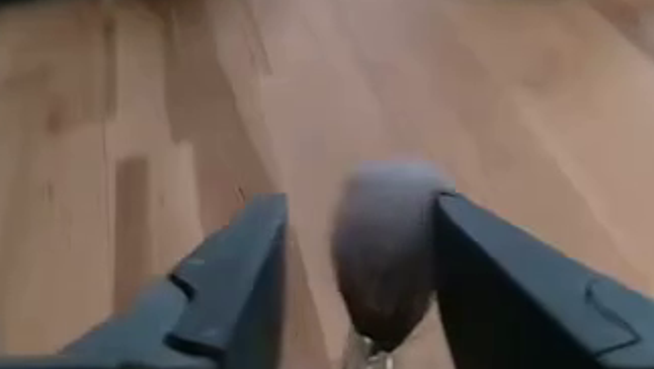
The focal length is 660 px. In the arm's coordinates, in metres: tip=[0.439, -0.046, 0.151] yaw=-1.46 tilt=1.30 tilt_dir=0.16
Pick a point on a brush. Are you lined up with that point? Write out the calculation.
Brush: at (383, 270)
Spot straight below the gripper: (372, 234)
Gap right in the picture: about 0.001 m
Gap up in the picture: about -0.005 m
Picture right, in the arm's axes = (cos(yaw), sin(yaw)) = (cos(-1.46), sin(-1.46)) = (0.111, -0.994)
Picture up, in the arm's axes = (-sin(yaw), cos(yaw)) = (0.994, 0.111)
Move = gap right * picture right + gap up * picture up = 0.001 * (0.111, -0.994) + (-0.005) * (0.994, 0.111) = (-0.005, -0.002) m
Goal = tip + move = (0.439, -0.046) + (-0.005, -0.002) = (0.434, -0.048) m
Length of the move = sqrt((-0.005)^2 + (-0.002)^2) = 0.005 m
Lined up (within 0.02 m)? 0.005 < 0.02, so yes
